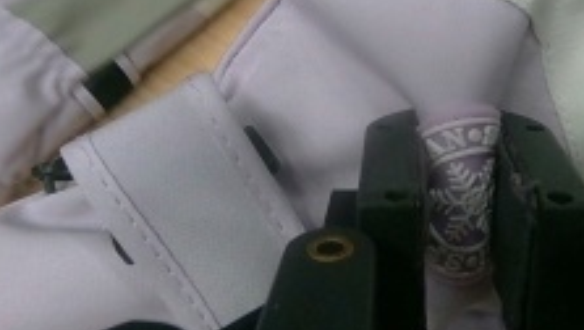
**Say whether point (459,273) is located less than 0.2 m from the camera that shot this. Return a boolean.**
true

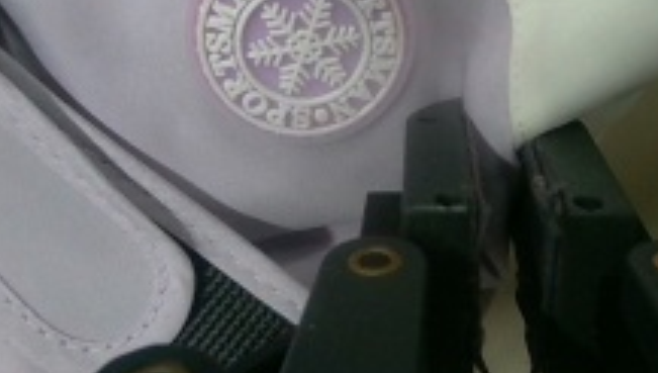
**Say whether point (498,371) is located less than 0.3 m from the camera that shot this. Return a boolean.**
true

